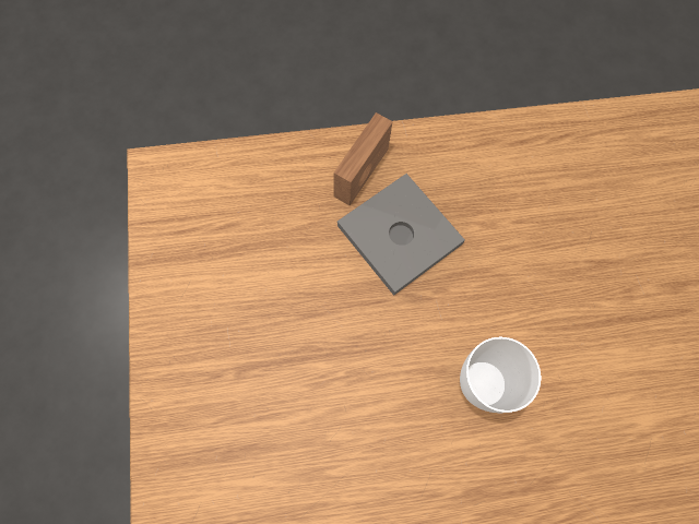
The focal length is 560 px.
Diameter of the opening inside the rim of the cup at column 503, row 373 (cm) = 8
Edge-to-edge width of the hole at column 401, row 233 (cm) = 3
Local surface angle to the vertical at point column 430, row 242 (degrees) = 90
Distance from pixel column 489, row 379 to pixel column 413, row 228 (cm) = 21
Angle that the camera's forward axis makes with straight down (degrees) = 19
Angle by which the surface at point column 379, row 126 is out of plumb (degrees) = 90
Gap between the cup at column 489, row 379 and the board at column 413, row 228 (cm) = 12
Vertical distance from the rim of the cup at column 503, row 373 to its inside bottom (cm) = 9
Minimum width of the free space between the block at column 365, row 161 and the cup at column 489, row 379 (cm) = 25
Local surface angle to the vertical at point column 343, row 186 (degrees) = 0
